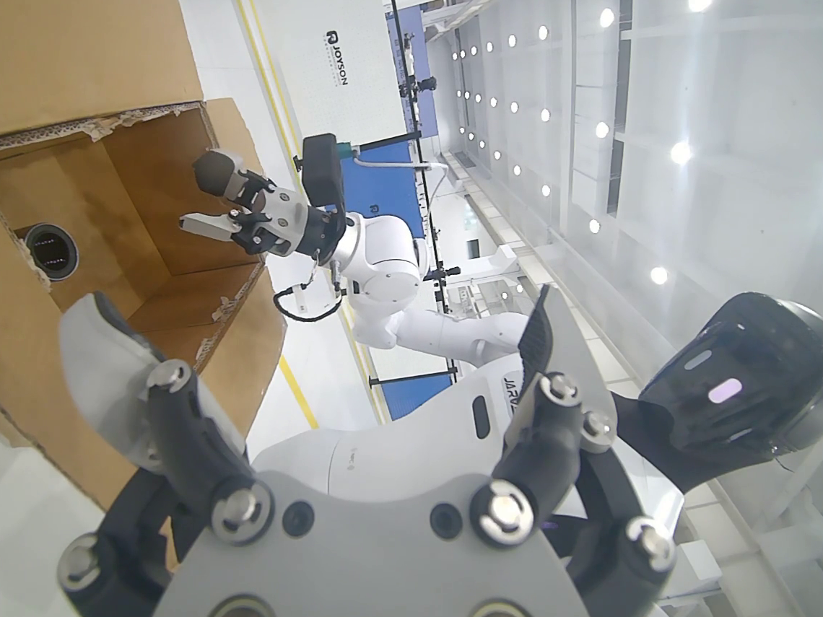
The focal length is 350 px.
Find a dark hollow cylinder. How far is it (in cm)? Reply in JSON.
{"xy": [53, 249], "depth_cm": 28.6}
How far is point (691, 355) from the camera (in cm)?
43.5
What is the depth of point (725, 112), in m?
3.425
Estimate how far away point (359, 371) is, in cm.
409.7
